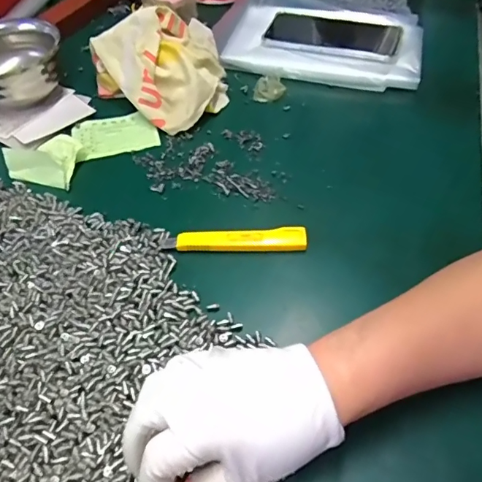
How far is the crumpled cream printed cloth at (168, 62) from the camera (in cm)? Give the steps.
Edges: (96, 73), (226, 73)
Real size across the view: about 14.9 cm
Size in pixels = 226 - 96 = 130 px
Focal length: about 470 px
Distance from the camera = focal length * real size / size in pixels = 470 * 14.9 / 130 = 53.9 cm
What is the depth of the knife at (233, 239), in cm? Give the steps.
Edges: (161, 242), (307, 238)
Real size across the view: about 12.9 cm
Size in pixels = sqrt((307 - 161)^2 + (242 - 238)^2) = 146 px
Distance from the camera = focal length * real size / size in pixels = 470 * 12.9 / 146 = 41.5 cm
